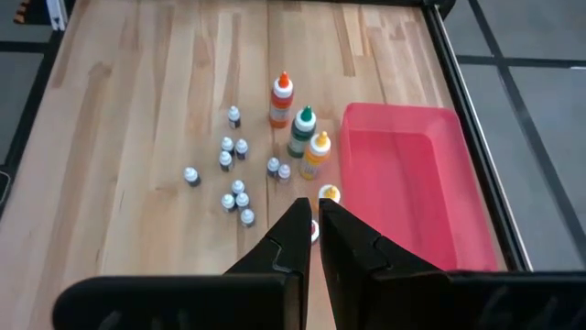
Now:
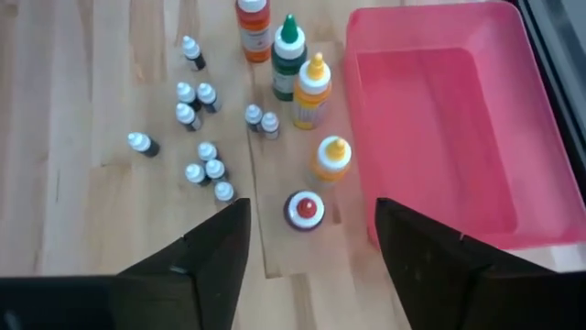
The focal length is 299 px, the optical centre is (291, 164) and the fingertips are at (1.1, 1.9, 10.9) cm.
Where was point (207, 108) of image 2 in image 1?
[239, 156]
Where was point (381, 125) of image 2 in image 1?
[362, 181]
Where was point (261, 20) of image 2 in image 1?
[286, 103]
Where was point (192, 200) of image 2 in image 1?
[220, 221]
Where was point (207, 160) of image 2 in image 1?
[238, 193]
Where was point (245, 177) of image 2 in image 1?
[261, 208]
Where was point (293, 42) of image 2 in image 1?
[308, 121]
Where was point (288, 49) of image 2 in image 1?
[304, 124]
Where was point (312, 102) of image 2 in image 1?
[316, 161]
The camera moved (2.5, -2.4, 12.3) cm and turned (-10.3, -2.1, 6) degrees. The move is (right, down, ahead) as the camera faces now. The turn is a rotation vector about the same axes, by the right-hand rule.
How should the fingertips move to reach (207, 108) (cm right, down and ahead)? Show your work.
Match in image 1: (239, 156)
Lens distortion: small
Without the rotation = (239, 156) rotated by (10.3, 2.1, -6) degrees = (246, 107)
Disparity in x = 246 − 207 = 39 px
Pixels from centre = 246 − 291 = -45 px
Depth = (focal length × move right − pixels from centre × move ahead) ÷ disparity = (299 × 2.5 − (-45) × 12.3) ÷ 39 = (747.5 − (-553.5)) ÷ 39 = 1301 ÷ 39 = 33.4 cm
Right of the camera = (x − centre x) × depth ÷ focal length = (207 − 291) × 33.4 ÷ 299 = -9.4 cm
Down from the camera = (y − centre y) × depth ÷ focal length = (108 − 164) × 33.4 ÷ 299 = -6.3 cm
From the fingertips = (right, down, depth) − fingertips = (-9.4, -6.3, 33.4) − (1.1, 1.9, 10.9) = (-10.5, -8.2, 22.5) cm
Between the fingers? no
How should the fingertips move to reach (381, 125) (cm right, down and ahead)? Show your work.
Match in image 1: (362, 181)
Lens distortion: small
Without the rotation = (362, 181) rotated by (10.3, 2.1, -6) degrees = (373, 119)
Disparity in x = 373 − 381 = -8 px, too small to triangulate
Depth ≈ 34.8 cm
Right of the camera = (x − centre x) × depth ÷ focal length = (381 − 291) × 34.8 ÷ 299 = 10.5 cm
Down from the camera = (y − centre y) × depth ÷ focal length = (125 − 164) × 34.8 ÷ 299 = -4.5 cm
From the fingertips = (right, down, depth) − fingertips = (10.5, -4.5, 34.8) − (1.1, 1.9, 10.9) = (9.4, -6.4, 23.9) cm
Between the fingers? no
